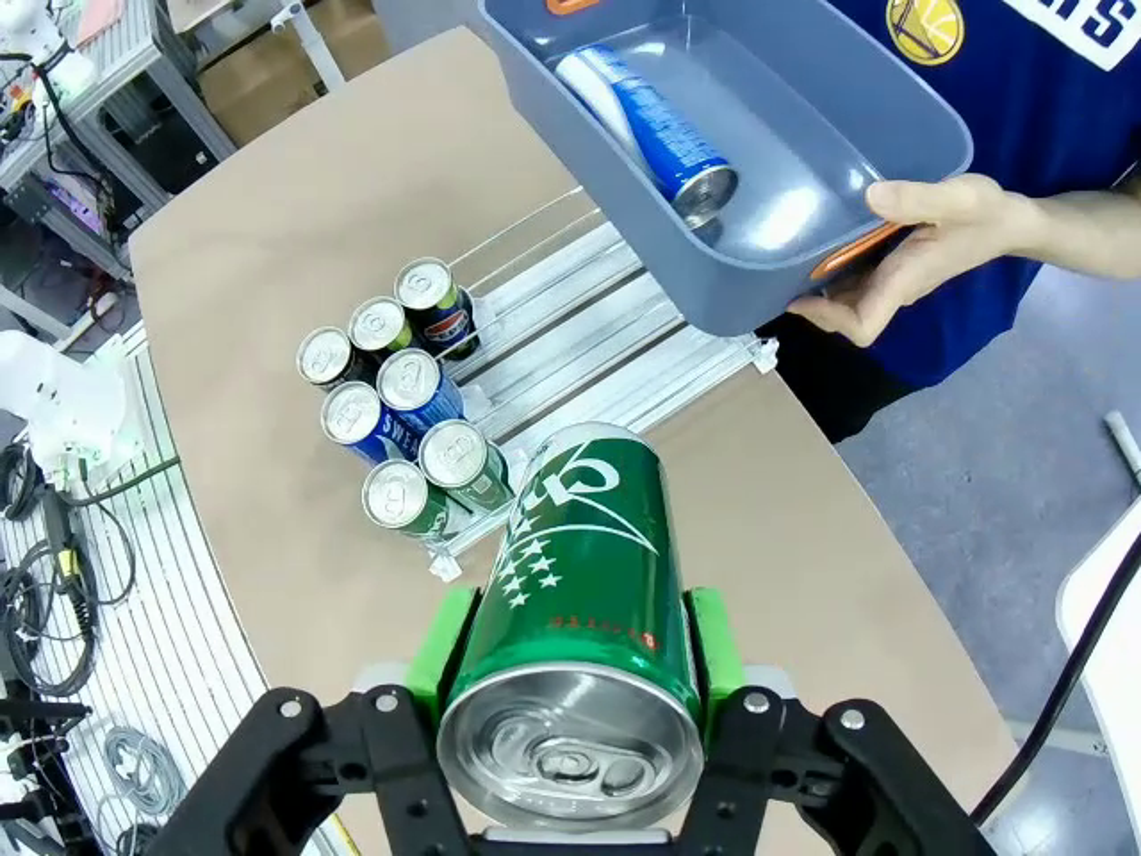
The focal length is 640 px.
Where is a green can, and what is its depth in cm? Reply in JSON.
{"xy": [567, 726], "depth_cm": 10.0}
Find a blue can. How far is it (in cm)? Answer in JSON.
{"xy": [414, 384], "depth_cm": 48.6}
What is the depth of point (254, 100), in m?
1.589
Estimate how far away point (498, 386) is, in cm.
62.6
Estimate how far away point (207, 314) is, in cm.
70.3
